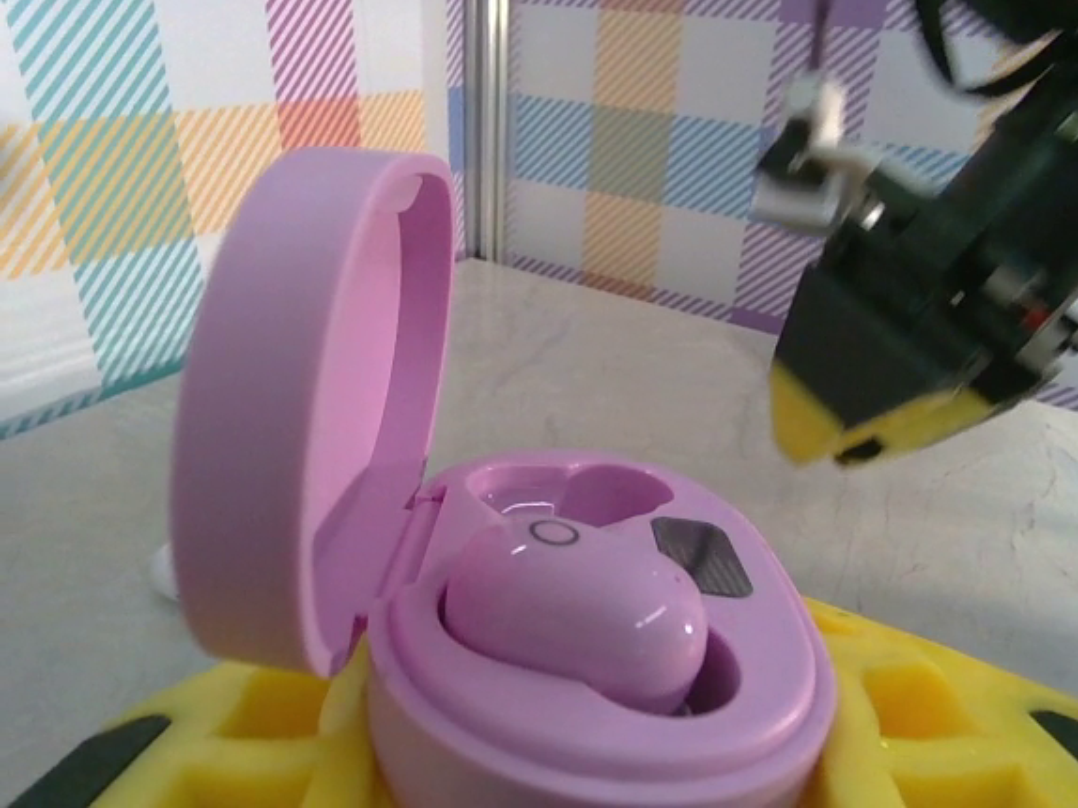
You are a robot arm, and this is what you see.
If the lid were nudged slightly to the right in the image, would the gap between it and the purple earbud near 556,596 in the photo shrink? Answer: yes
If a hook dragged the lid horizontally until it reached the nearer side edge of the picture, would it move left or right? Answer: left
